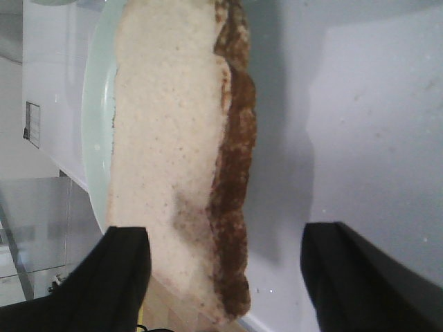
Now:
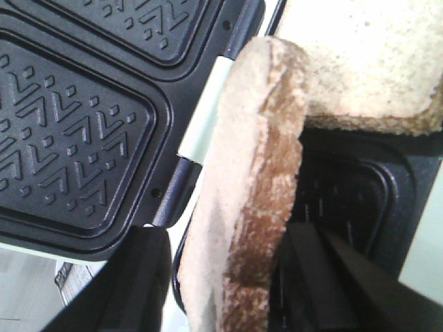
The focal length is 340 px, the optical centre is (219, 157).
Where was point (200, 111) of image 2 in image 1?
out of view
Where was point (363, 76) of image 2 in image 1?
out of view
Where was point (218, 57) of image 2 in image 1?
out of view
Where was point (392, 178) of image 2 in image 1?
out of view
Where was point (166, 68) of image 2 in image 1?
out of view
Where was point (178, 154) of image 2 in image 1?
out of view
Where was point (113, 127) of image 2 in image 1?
out of view
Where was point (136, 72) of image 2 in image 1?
out of view
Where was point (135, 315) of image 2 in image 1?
on the gripper
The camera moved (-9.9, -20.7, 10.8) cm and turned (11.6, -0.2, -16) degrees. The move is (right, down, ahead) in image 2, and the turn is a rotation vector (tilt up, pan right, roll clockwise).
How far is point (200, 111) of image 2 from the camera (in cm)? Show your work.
Match in image 1: out of view, so can't triangulate
Depth ~ 24.1 cm
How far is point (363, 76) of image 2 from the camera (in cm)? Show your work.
Match in image 1: out of view, so can't triangulate
Depth ~ 14.7 cm
